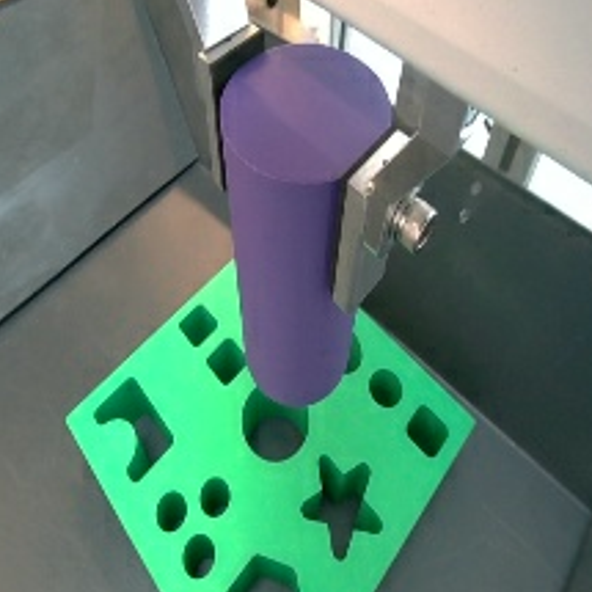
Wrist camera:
**The point at 185,246 is less than 31 cm from camera, true? Return a boolean.**
false

**How far does the camera sit from the point at 31,411? Tell me briefly.**
I'd estimate 38.3 cm.

**What's the camera's distance to the point at 20,111? Tell me briefly.**
About 44.2 cm from the camera.

**Estimate the camera's range to the point at 439,238. Tell me briefly.**
It's 36.8 cm away.

**What distance separates the point at 59,452 from the camera? Tell me briefly.**
36.6 cm.

**how far away is the point at 61,367 from the camera in this shot
Tell me briefly.**
Its depth is about 40.5 cm.

**how far away is the point at 194,188 from the camera in this shot
Tell me briefly.**
Approximately 52.7 cm.

**Please compute the straight-line distance between the point at 439,238 and the point at 31,411. Tell me briefly.**
I'd say 38.4 cm.

